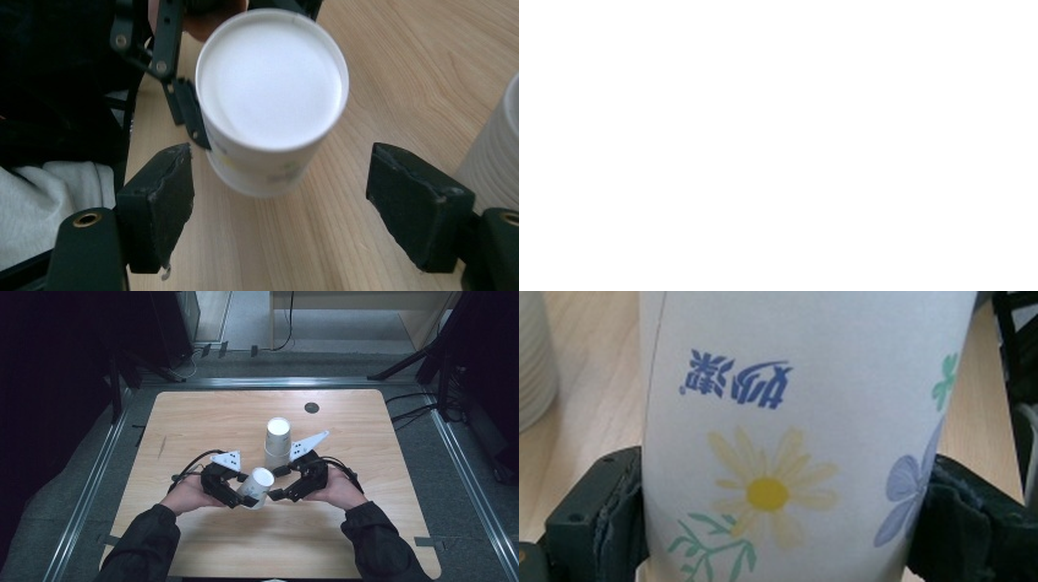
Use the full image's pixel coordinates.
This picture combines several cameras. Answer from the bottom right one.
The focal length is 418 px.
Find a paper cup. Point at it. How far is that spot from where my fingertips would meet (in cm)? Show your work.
Where the fingertips would meet: at (766, 478), depth ~ 11.2 cm
Paper cup: at (784, 490), depth ~ 6.8 cm
Ahead = object depth - fingertip depth = 6.8 - 11.2 = -4.4 cm
Right of the fingertips ~ -0.1 cm
Down from the fingertips ~ 0.1 cm
Straight-line distance = sqrt(ahead**2 + right**2 + down**2) = sqrt((-4.4)**2 + (-0.1)**2 + 0.1**2) = 4.4 cm
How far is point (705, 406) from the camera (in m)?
0.066
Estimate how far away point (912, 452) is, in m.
0.069
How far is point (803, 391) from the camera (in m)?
0.061
